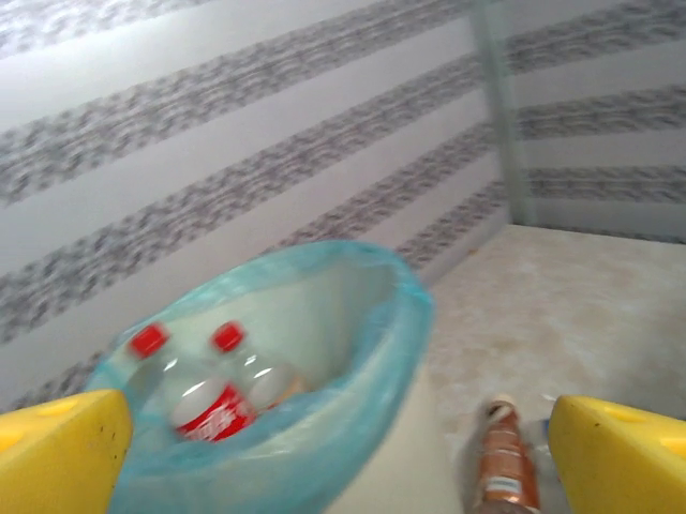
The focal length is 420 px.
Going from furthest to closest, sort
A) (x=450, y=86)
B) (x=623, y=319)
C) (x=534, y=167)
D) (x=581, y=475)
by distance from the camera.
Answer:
1. (x=534, y=167)
2. (x=450, y=86)
3. (x=623, y=319)
4. (x=581, y=475)

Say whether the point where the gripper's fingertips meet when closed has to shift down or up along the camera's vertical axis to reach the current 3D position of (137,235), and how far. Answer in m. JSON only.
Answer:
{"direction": "up", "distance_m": 0.067}

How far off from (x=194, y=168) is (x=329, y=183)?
22.0 cm

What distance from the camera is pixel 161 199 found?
55.2 centimetres

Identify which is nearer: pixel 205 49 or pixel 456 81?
pixel 205 49

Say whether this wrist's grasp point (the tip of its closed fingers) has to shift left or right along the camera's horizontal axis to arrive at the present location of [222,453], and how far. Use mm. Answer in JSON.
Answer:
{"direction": "left", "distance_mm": 57}

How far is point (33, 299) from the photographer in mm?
488

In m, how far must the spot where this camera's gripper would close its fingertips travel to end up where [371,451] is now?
0.16

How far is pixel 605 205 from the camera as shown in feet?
2.68

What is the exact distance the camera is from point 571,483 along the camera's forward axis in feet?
0.28

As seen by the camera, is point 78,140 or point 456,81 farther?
point 456,81

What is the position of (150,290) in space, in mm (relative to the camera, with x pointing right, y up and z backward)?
(-247, -40, -561)

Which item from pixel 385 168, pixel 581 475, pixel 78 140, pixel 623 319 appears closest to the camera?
pixel 581 475

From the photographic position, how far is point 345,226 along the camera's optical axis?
2.376 feet

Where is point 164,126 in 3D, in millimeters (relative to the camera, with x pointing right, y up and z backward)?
(-221, 172, -540)

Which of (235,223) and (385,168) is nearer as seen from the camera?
(235,223)

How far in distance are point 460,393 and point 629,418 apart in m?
0.54

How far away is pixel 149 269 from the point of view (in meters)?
0.56

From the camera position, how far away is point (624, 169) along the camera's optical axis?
2.482 feet

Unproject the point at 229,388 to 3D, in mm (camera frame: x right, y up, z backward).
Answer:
(-100, -120, -397)

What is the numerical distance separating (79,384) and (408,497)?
1.467 feet

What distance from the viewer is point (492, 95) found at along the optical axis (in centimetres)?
86.6

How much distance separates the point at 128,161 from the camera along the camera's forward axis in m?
0.52

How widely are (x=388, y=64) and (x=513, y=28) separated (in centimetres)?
26.4

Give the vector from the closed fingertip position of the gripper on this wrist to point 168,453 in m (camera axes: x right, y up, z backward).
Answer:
(-0.091, -0.070, -0.132)

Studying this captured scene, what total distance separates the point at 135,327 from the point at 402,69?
612 millimetres

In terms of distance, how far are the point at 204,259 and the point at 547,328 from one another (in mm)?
514
